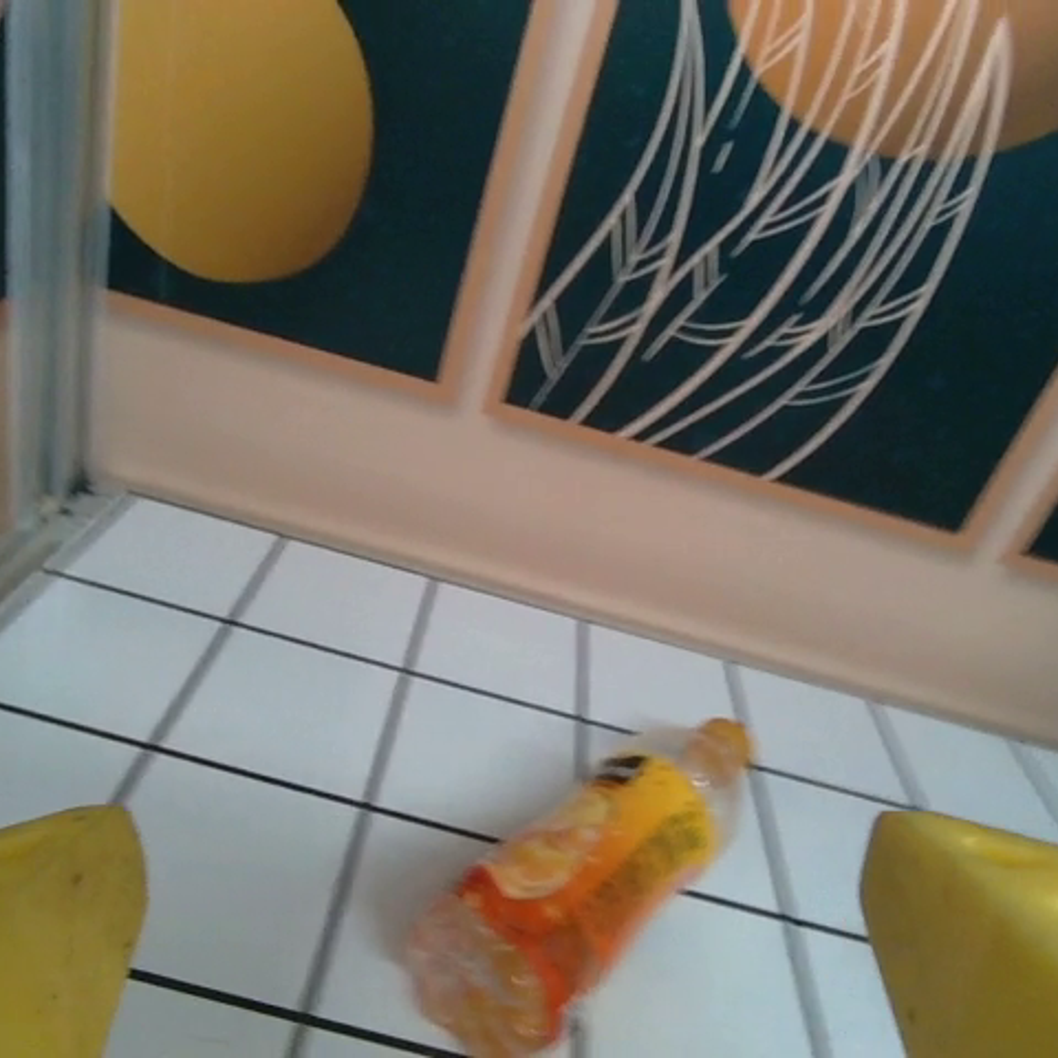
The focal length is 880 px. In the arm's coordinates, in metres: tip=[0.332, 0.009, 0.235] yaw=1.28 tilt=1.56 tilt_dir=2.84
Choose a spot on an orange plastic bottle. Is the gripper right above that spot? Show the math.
Orange plastic bottle: pixel (583, 904)
Going straight down, the gripper lands: below the picture
Offset right in the picture ~ 0.076 m
Offset up in the picture ~ 0.141 m
Picture right, in the arm's axes = (cos(yaw), sin(yaw)) = (cos(1.28), sin(1.28)) = (0.287, 0.958)
Picture up, in the arm's axes = (-sin(yaw), cos(yaw)) = (-0.958, 0.287)
Move = offset right * picture right + offset up * picture up = 0.076 * (0.287, 0.958) + 0.141 * (-0.958, 0.287) = (-0.113, 0.113) m
New position = tip + move = (0.332, 0.009) + (-0.113, 0.113) = (0.219, 0.122) m
Distance to move = sqrt((-0.113)**2 + 0.113**2) = 0.160 m
Lined up (within 0.02 m)? 0.160 >= 0.02, so no
